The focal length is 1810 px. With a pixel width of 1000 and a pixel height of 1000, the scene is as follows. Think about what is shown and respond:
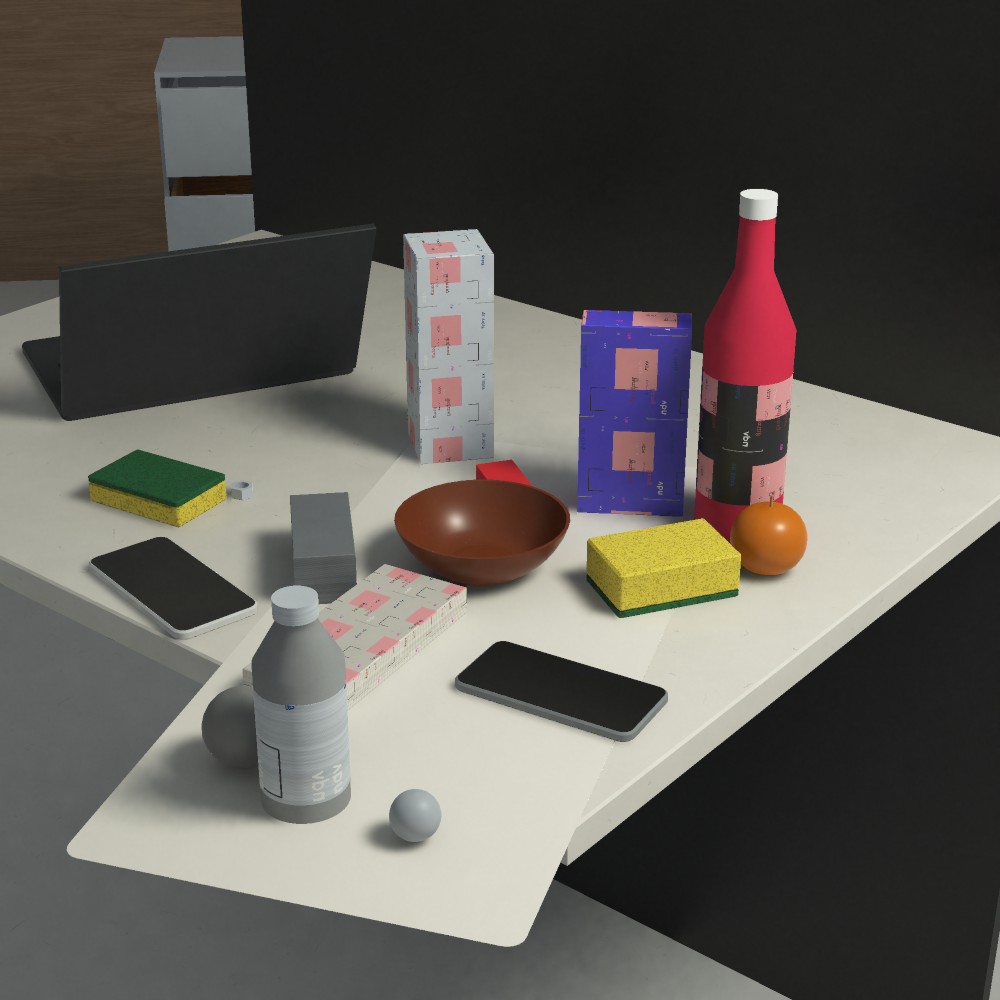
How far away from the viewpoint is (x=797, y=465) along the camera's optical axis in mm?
1702

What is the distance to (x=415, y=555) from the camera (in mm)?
1475

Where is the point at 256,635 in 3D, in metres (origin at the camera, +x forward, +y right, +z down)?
(1.421, -0.191, 0.106)

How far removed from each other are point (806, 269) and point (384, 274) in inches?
22.56

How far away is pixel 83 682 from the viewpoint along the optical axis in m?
2.862

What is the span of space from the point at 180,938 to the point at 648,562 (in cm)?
113.7

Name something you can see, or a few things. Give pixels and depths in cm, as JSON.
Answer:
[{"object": "nut", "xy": [242, 490], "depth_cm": 163.1}, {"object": "sponge", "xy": [662, 567], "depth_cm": 143.9}]

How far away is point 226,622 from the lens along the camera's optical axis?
56.39 inches

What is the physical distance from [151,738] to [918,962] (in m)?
1.211

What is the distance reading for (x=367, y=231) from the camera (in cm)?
176.1

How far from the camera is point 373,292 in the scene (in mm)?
2129

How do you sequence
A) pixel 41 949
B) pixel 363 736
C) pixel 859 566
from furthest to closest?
pixel 41 949
pixel 859 566
pixel 363 736

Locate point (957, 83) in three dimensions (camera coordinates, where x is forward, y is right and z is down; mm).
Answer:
(1662, 421, -383)

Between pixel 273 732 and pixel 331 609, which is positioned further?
pixel 331 609

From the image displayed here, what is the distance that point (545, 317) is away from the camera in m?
2.055

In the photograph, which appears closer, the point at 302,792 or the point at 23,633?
the point at 302,792

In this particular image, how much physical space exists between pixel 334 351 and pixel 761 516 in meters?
0.571

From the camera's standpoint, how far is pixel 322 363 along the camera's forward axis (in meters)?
1.876
